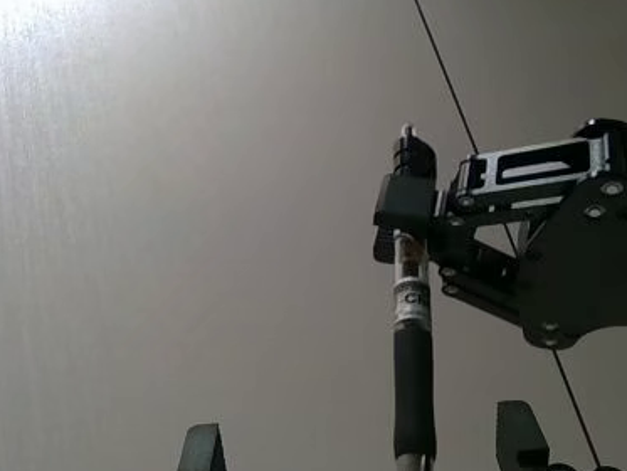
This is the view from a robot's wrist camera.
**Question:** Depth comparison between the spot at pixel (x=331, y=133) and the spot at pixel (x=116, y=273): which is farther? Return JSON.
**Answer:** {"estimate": "spot at pixel (x=331, y=133)"}

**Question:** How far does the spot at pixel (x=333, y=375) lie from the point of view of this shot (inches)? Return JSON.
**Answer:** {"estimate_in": 18.7}

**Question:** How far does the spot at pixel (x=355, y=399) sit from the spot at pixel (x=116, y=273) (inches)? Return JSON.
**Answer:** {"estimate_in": 7.4}

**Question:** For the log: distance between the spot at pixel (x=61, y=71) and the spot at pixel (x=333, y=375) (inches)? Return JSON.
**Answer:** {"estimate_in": 12.1}

